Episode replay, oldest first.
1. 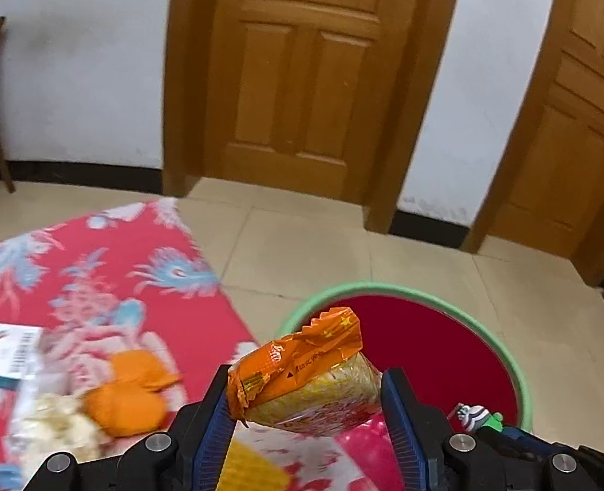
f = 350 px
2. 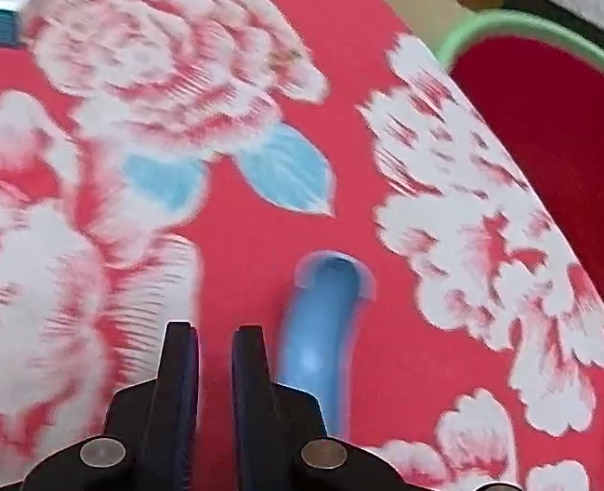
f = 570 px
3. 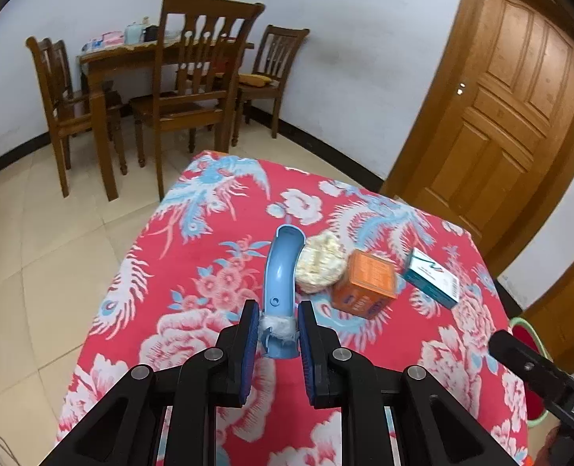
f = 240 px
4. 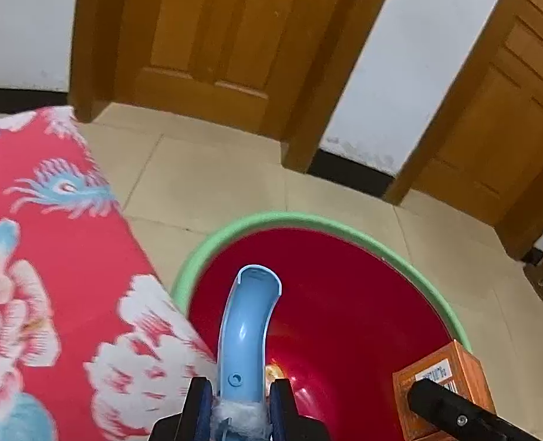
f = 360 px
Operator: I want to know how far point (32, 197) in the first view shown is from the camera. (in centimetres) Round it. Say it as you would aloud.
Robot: One hundred thirty-six centimetres
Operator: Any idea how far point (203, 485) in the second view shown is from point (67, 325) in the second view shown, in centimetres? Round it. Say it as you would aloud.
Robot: Six centimetres
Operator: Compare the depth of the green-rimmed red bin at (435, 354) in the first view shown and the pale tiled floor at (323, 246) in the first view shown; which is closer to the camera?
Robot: The green-rimmed red bin
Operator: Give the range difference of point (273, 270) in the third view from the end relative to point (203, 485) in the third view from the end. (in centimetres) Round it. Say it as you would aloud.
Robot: Four centimetres
